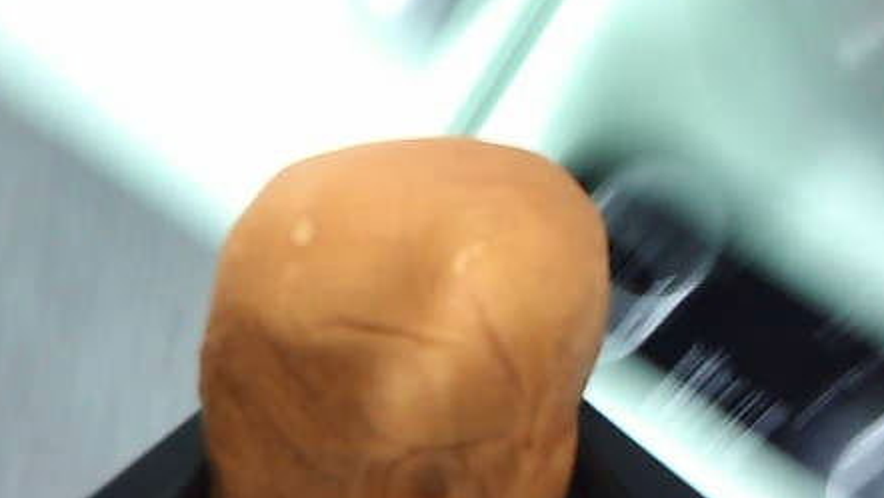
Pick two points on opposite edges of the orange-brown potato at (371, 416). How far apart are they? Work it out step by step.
Real size ≈ 4.0 cm
Edge pixels: (205, 416), (575, 416)
Apparent size = 575 - 205 = 370 px
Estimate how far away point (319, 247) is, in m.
0.09
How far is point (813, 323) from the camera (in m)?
0.23
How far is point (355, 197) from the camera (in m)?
0.09
